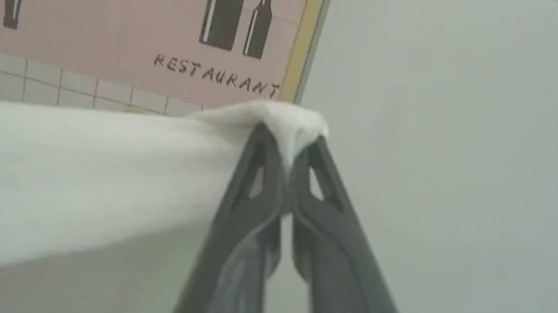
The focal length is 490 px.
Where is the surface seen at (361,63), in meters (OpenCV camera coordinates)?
(0.136, -0.151, 0.780)

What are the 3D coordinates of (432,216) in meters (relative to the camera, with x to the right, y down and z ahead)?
(0.282, 0.108, 0.906)

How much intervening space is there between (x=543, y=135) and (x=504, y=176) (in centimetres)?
9.6

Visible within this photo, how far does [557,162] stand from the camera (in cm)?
86.2

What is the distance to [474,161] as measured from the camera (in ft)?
2.828

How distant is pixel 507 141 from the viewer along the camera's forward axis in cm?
84.6

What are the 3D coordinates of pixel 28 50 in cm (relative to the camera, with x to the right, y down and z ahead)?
(-32.6, -13.7, 61.5)

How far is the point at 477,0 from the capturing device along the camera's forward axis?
0.734 meters

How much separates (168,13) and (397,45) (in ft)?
1.224

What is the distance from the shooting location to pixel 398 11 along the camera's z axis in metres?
0.742

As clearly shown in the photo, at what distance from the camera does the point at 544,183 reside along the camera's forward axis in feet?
2.892

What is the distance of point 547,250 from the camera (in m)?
0.942

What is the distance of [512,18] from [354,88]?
272 mm

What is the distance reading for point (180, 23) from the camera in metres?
0.606

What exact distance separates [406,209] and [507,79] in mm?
286

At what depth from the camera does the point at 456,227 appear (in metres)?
0.917
